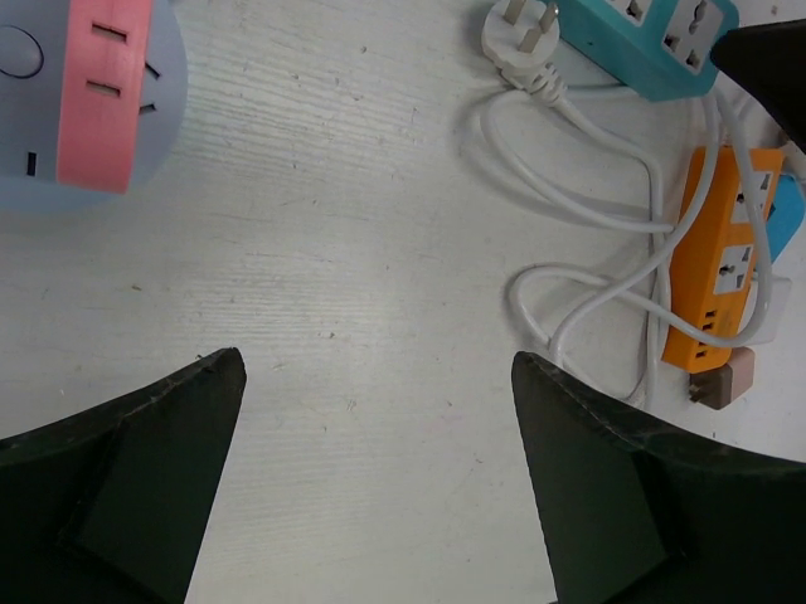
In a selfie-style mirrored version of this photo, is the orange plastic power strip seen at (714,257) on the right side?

No

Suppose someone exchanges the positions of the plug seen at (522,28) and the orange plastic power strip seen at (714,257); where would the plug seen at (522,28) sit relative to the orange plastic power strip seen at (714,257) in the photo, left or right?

Right

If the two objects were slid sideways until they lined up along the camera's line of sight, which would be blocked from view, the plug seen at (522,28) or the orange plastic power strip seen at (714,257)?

The orange plastic power strip

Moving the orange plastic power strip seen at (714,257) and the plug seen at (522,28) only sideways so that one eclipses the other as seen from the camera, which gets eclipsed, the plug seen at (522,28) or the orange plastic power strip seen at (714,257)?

The orange plastic power strip

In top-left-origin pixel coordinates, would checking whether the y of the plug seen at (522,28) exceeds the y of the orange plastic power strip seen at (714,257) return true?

No

